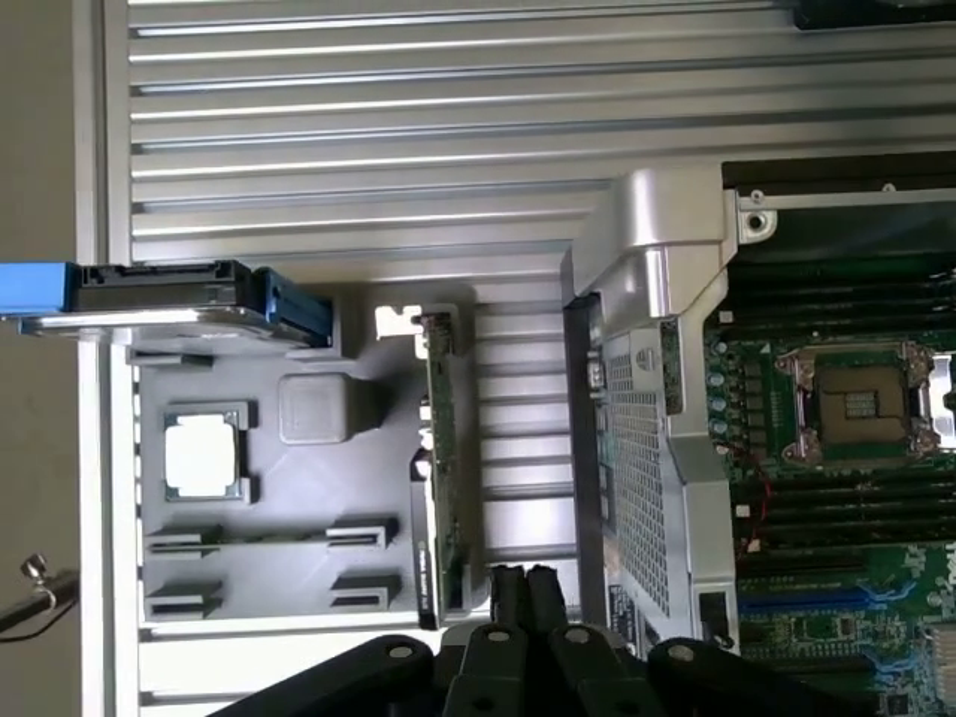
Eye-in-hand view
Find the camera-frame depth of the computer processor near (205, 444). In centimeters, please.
36.0
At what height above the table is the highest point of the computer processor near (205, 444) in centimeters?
2.3
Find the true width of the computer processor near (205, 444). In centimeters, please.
4.9
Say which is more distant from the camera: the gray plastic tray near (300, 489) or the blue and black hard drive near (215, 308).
gray plastic tray
